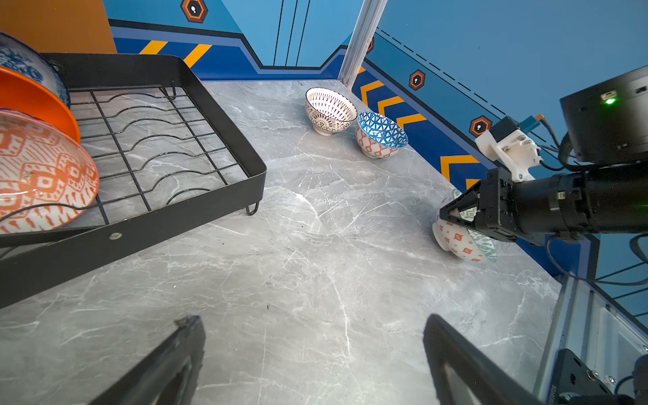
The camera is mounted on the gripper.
Before grasping the orange-white geometric bowl seen at (48, 169), what lateral and vertical alignment move is needed? Round it.
left 0.27 m and up 0.01 m
Could you estimate how far the orange-white geometric bowl seen at (48, 169) is from the camera? Round it.
approx. 0.23 m
how far ahead along the gripper direction is the plain orange bowl seen at (52, 111)
Round it.
approx. 0.19 m
Sideways adjustment for the dish rack seen at (181, 167)? Round it.
left 0.18 m
Determine the axial distance between the fingertips and the dish rack seen at (181, 167). Round it.
approx. 0.23 m
